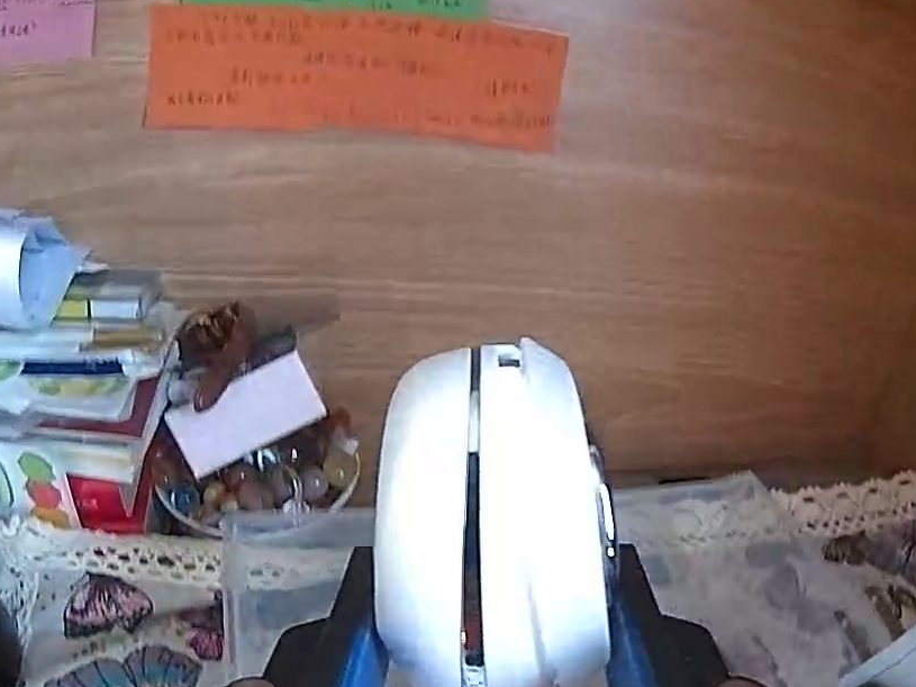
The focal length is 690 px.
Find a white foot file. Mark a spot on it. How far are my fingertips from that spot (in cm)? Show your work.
Where the fingertips would meet: at (496, 571), depth ≈ 13.1 cm
White foot file: at (493, 505), depth ≈ 10.0 cm
Ahead = object depth − fingertip depth = 10.0 − 13.1 = -3.1 cm
Right of the fingertips ≈ 0.0 cm
Down from the fingertips ≈ -1.8 cm
Straight-line distance = √(ahead² + right² + down²) = √((-3.1)² + 0.0² + (-1.8)²) = 3.6 cm
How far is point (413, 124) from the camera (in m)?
0.323
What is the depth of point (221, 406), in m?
0.297
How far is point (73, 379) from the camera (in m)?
0.235
